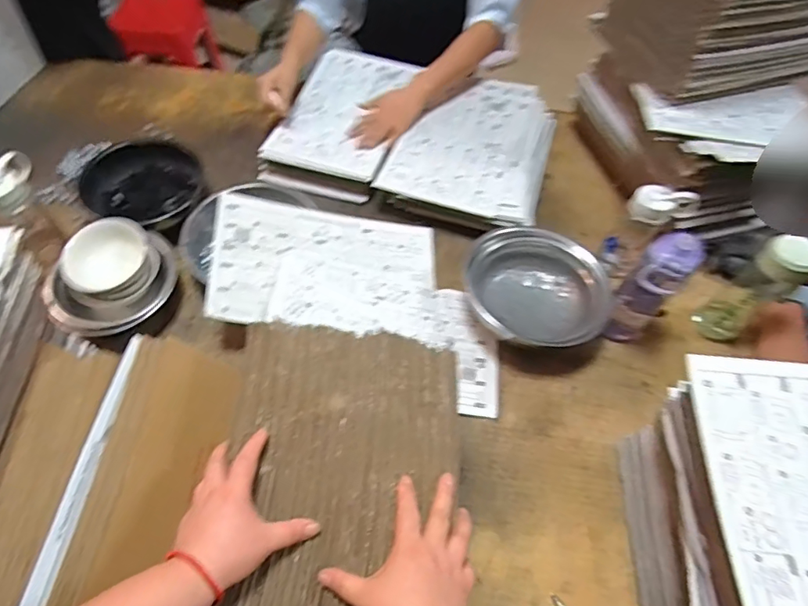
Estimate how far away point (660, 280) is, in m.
0.765
